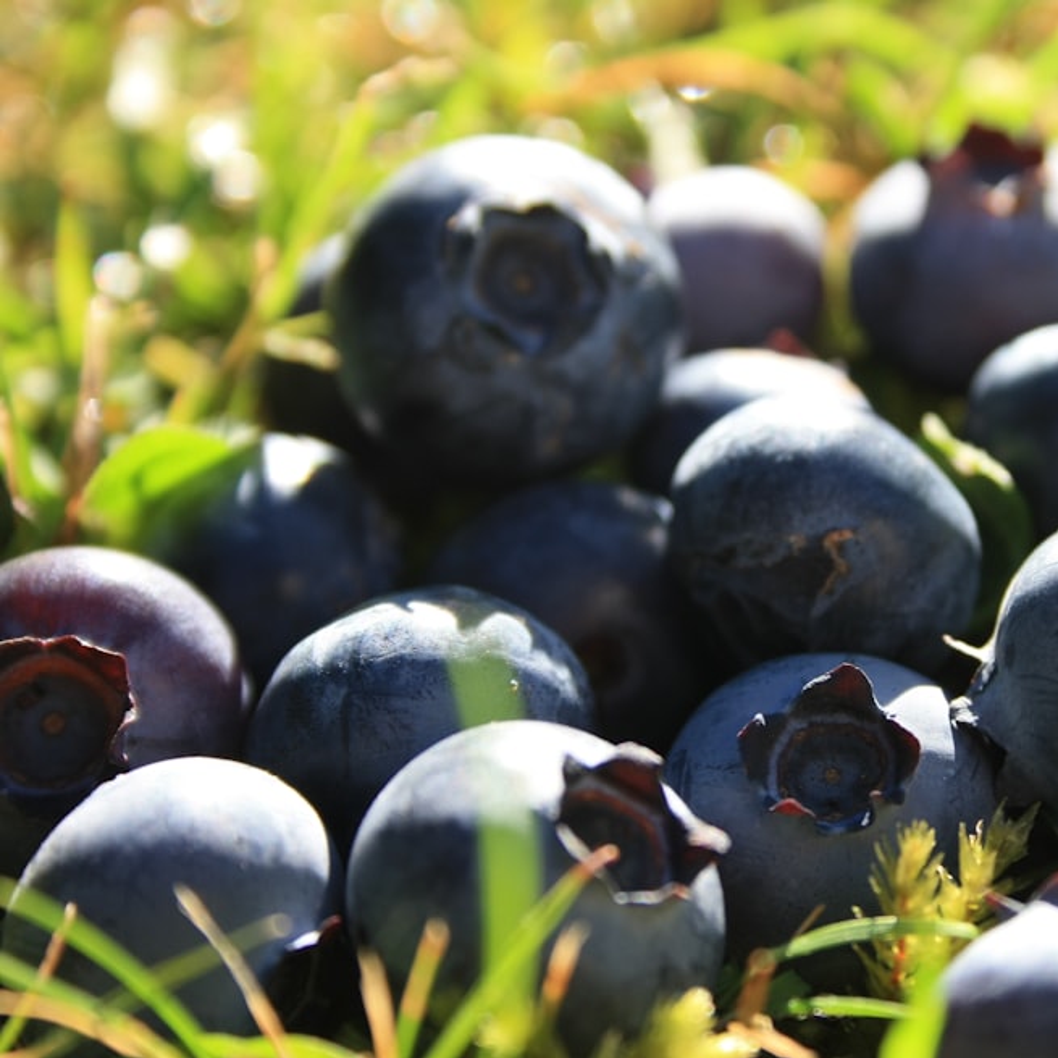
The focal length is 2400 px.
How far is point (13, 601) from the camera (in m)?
0.103
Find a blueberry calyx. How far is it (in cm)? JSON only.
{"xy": [831, 753], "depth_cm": 9.8}
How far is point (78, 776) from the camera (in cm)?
9.9
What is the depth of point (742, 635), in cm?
10.9
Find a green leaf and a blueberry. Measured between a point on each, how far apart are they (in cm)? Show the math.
Green leaf: pixel (160, 485), depth ≈ 11.8 cm
Blueberry: pixel (558, 826), depth ≈ 8.8 cm
Gap across the image ≈ 2.6 cm
Depth gap = 11.8 - 8.8 = 3.0 cm
Total distance = √(gap across the image² + depth gap²) = √(2.6² + 3.0²) = 4.0 cm
